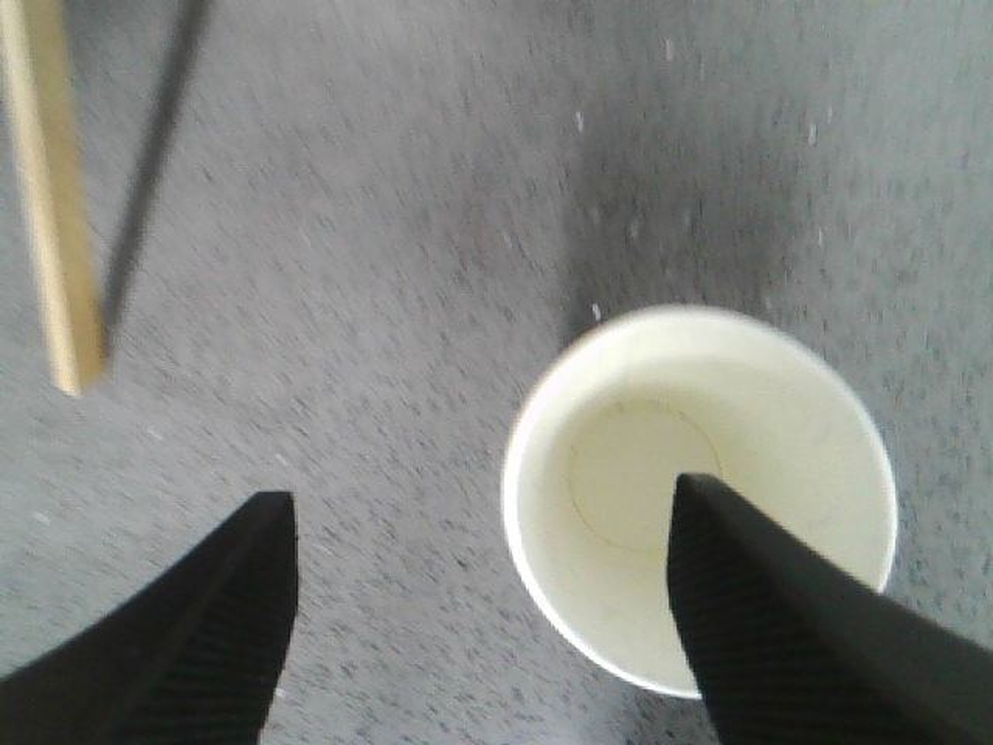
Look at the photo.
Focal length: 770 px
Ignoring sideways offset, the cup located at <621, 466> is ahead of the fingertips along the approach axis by 134 mm.
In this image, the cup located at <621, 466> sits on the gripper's right.
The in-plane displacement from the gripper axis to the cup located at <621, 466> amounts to 51 mm right and 69 mm down.
